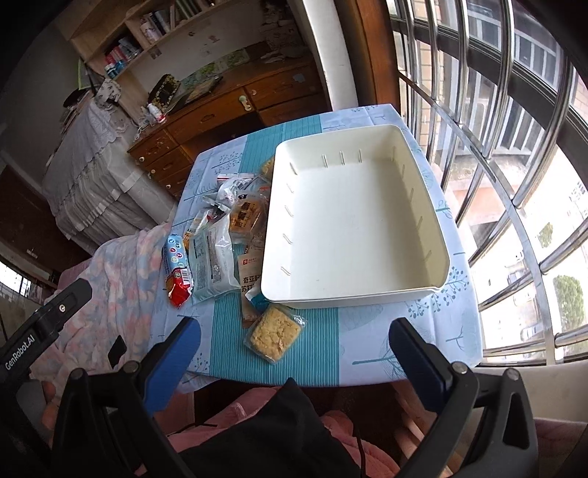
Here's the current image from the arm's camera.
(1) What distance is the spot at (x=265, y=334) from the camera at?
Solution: Around 12 in
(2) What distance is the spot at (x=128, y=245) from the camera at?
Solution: Around 33 in
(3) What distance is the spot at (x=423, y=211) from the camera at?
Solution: Around 12 in
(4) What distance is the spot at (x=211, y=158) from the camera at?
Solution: Around 25 in
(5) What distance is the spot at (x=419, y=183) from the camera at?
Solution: Around 12 in
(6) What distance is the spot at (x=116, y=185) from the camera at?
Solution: Around 44 in
